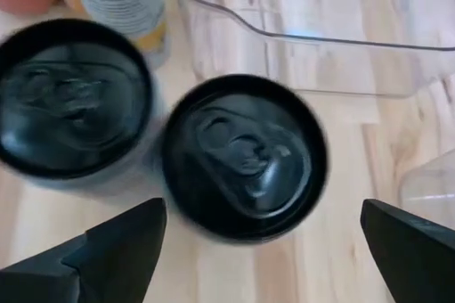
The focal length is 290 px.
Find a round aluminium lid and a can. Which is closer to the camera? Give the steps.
Round aluminium lid: at (61, 89), depth ≈ 9.8 cm
Can: at (135, 17), depth ≈ 19.1 cm
Depths: 9.8 < 19.1
Closer to the camera: round aluminium lid
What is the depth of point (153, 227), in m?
0.09
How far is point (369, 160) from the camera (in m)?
0.26
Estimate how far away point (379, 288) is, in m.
0.24
